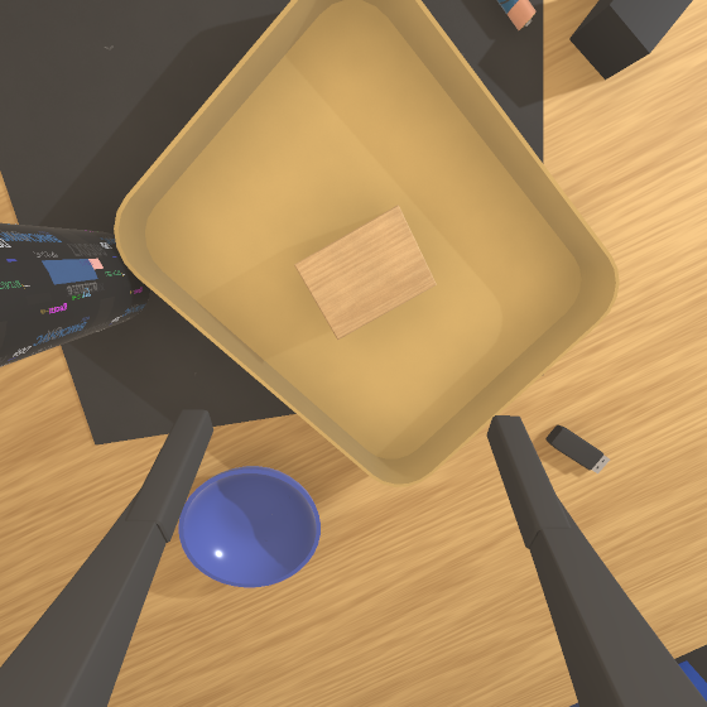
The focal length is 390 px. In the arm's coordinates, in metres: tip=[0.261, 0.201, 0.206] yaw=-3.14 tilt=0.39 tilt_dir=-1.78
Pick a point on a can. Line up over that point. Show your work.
Can: at (61, 288)
Spot straight below the gripper: (335, 338)
Offset right in the picture ≈ -0.109 m
Offset up in the picture ≈ 0.038 m
Picture right, in the arm's axes = (cos(yaw), sin(yaw)) = (cos(-3.14), sin(-3.14)) = (-1.000, -0.002)
Picture up, in the arm's axes = (-sin(yaw), cos(yaw)) = (0.002, -1.000)
Move = offset right · picture right + offset up · picture up = -0.109 · (-1.000, -0.002) + 0.038 · (0.002, -1.000) = (0.109, -0.038) m
Goal = tip + move = (0.261, 0.201) + (0.109, -0.038) = (0.370, 0.163) m
Length of the move = √(0.109² + (-0.038)²) = 0.115 m
Already lined up (within 0.02 m)? 0.115 ≥ 0.02, so no
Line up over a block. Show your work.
Block: at (366, 273)
Spot straight below the gripper: (335, 338)
Offset right in the picture ≈ 0.015 m
Offset up in the picture ≈ 0.043 m
Picture right, in the arm's axes = (cos(yaw), sin(yaw)) = (cos(-3.14), sin(-3.14)) = (-1.000, -0.002)
Picture up, in the arm's axes = (-sin(yaw), cos(yaw)) = (0.002, -1.000)
Move = offset right · picture right + offset up · picture up = 0.015 · (-1.000, -0.002) + 0.043 · (0.002, -1.000) = (-0.015, -0.043) m
Goal = tip + move = (0.261, 0.201) + (-0.015, -0.043) = (0.246, 0.158) m
Length of the move = √((-0.015)² + (-0.043)²) = 0.046 m
Already lined up (within 0.02 m)? 0.046 ≥ 0.02, so no
